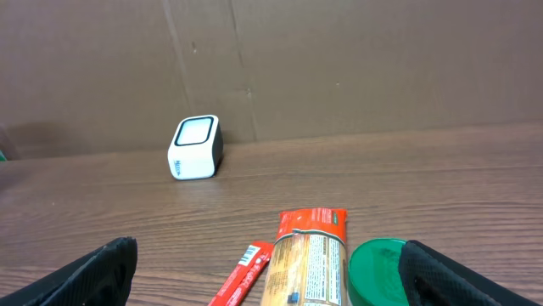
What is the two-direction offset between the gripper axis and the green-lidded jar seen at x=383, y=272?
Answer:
right 8.0 centimeters, down 8.5 centimeters
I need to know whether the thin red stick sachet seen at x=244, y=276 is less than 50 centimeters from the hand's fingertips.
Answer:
yes
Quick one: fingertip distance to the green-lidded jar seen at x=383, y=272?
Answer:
13.5 centimeters
